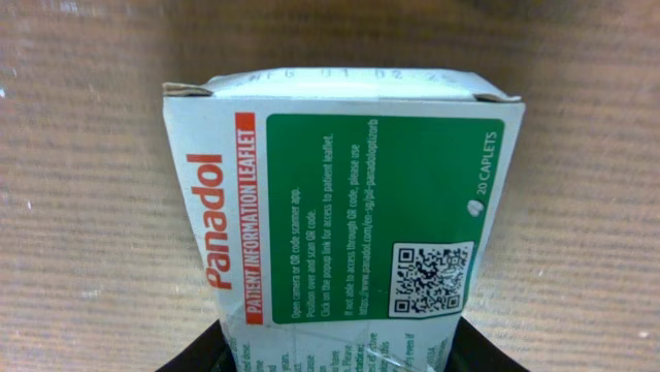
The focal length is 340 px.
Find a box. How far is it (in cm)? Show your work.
Pixel: (342, 161)
Edge pixels: (190, 219), (493, 219)
Size in pixels = 493 - 190 = 303 px
True size ≈ 4.8 cm
Distance = focal length * true size / size in pixels = 340 * 4.8 / 303 = 5.4 cm
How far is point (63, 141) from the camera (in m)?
0.085
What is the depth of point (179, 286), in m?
0.102
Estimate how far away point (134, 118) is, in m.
0.083
